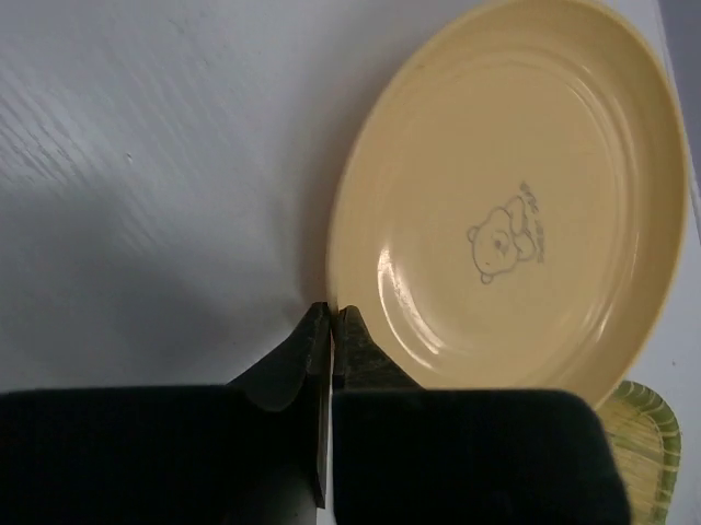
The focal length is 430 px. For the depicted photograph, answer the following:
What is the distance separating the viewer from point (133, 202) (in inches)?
5.01

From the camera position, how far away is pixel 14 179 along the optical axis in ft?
0.37

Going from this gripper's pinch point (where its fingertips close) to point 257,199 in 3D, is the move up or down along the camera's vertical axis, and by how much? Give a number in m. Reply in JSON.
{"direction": "up", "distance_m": 0.040}

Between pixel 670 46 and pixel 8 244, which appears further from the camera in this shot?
pixel 670 46

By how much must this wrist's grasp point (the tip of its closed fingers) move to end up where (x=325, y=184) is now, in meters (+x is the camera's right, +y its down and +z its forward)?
(-0.005, -0.048, 0.014)

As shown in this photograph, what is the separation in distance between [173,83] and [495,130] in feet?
0.42

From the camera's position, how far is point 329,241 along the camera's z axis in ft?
0.53

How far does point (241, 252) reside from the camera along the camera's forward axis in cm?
14.7

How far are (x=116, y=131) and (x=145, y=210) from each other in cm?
2.4

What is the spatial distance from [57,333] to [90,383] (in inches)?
0.69

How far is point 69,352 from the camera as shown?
0.12 meters

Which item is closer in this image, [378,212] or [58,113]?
[58,113]

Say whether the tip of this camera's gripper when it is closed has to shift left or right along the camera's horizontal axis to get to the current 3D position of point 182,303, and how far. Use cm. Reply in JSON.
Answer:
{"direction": "left", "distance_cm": 4.9}

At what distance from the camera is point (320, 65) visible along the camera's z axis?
15.8 cm

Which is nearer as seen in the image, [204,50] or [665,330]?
[204,50]

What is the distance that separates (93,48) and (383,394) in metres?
0.13

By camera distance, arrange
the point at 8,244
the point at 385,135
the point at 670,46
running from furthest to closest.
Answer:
the point at 670,46 > the point at 385,135 > the point at 8,244

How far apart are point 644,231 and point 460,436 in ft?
0.85

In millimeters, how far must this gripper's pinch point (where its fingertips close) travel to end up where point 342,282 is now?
14

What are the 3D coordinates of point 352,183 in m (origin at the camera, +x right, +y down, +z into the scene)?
(-0.001, -0.032, 0.160)

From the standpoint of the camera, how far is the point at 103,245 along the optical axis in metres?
0.12

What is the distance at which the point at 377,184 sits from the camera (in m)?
0.16

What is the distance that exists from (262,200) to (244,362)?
0.06 metres

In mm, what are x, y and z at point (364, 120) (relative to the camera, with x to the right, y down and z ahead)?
(4, -55, 160)

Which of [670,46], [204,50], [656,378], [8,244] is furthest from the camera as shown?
[656,378]

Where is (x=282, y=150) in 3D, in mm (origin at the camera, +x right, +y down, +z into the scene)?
(-25, -42, 152)

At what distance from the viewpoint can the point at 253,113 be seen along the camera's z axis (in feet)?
0.48
